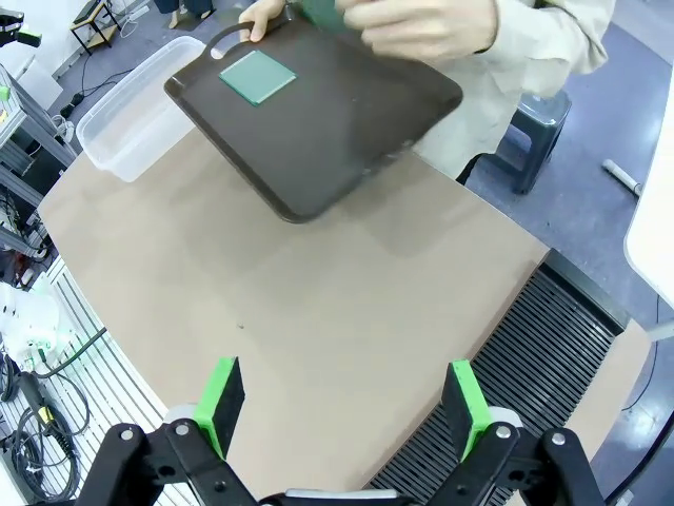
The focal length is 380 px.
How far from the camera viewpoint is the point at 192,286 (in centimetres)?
59.9

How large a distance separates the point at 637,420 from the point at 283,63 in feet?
5.94

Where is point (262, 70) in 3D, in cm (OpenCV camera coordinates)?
(-11.1, -29.2, 51.5)

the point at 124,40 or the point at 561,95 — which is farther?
the point at 124,40

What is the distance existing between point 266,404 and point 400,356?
21.0 cm

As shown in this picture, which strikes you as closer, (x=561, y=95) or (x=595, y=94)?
(x=561, y=95)

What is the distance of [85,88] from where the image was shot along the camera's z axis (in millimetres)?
2146

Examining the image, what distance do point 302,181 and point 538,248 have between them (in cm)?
39.6

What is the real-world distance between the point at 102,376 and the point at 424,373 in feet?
2.23

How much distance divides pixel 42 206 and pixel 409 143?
839 millimetres

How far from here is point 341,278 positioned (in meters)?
0.58

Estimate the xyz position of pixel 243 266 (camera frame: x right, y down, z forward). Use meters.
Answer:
(-0.149, 0.006, 0.600)

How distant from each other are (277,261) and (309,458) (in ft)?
1.00

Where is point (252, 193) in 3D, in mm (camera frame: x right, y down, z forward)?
(-146, -120, 642)

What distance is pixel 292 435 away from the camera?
0.51 metres

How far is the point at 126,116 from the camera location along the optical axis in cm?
72.2

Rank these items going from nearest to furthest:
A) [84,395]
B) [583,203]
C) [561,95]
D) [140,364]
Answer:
[140,364]
[84,395]
[561,95]
[583,203]

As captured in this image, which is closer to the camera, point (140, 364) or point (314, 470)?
point (314, 470)

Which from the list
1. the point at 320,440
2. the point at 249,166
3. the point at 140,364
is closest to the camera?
the point at 249,166

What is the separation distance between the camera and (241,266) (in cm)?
60.0

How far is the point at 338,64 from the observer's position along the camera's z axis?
19.96 inches

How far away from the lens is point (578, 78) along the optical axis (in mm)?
1710

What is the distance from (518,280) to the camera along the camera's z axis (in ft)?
1.79
